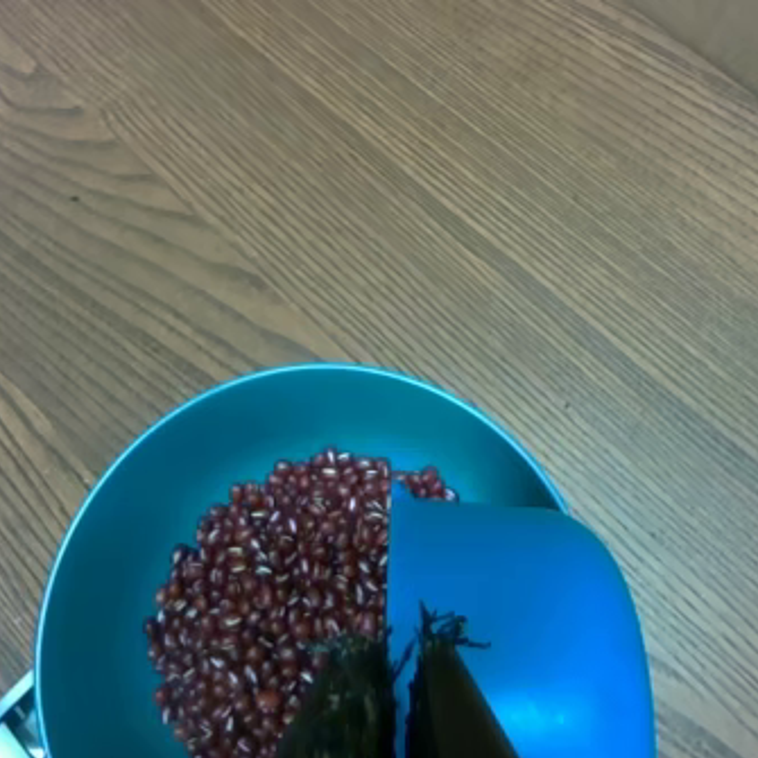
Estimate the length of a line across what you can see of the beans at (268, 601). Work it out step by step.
True size ≈ 12.0 cm
Opposite edges: (168, 722), (386, 459)
Size in the image = √((386 − 168)² + (722 − 459)²) = 342 px
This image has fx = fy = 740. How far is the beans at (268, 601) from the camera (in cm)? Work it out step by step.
Distance from the camera = focal length × true size ÷ size in the image = 740 × 12.0 ÷ 342 = 26.0 cm
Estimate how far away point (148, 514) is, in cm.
25.2
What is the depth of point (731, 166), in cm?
37.2
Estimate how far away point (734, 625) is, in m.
0.311
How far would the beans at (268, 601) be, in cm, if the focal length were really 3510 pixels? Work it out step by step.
Distance from the camera = focal length × true size ÷ size in the image = 3510 × 12.0 ÷ 342 = 123.2 cm
